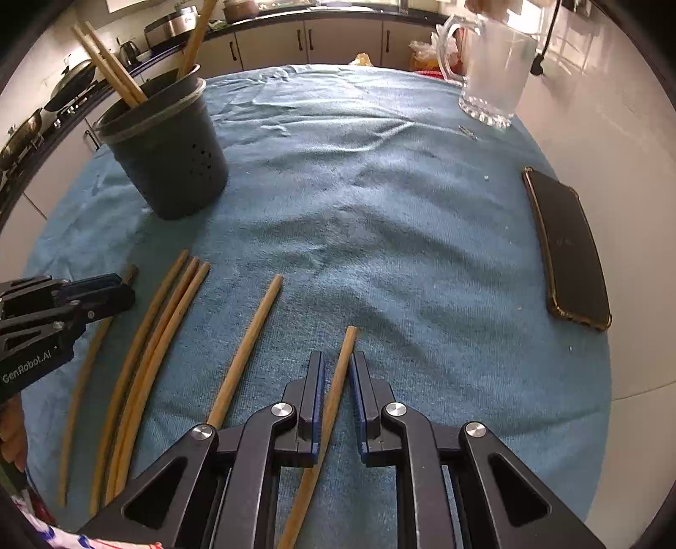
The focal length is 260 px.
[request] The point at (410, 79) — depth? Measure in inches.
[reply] 11.3in
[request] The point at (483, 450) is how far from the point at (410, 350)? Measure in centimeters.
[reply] 7.8cm
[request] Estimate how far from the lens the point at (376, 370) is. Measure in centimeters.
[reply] 12.6cm
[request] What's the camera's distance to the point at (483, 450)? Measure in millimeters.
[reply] 53mm
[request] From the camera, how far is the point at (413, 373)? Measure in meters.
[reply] 0.125m
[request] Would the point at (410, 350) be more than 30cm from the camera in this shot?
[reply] No
